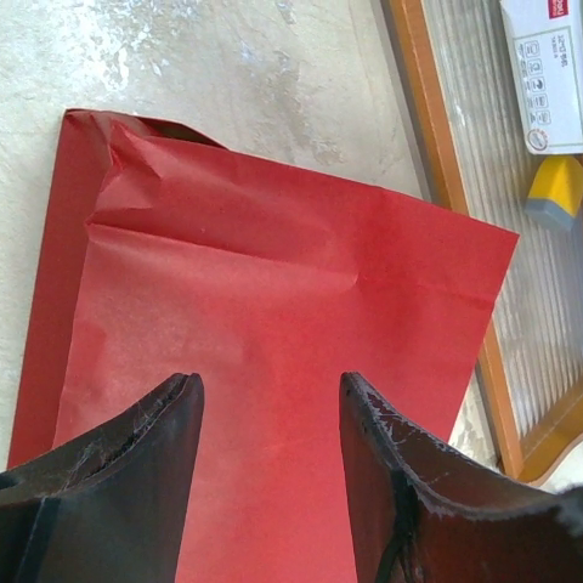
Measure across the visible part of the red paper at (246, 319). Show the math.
Physical size ≈ 15.4 cm
Endpoints: (188, 510), (293, 167)
Size in pixels = √((293 - 188)² + (510 - 167)²) = 359 px
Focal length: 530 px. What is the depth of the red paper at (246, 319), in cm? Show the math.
Distance = focal length · physical size / size in pixels = 530 · 15.4 / 359 = 22.7 cm
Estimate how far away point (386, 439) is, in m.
0.09
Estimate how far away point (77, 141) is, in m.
0.22
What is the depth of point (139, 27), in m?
0.24
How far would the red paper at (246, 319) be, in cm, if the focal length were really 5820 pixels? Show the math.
Distance = focal length · physical size / size in pixels = 5820 · 15.4 / 359 = 249.7 cm
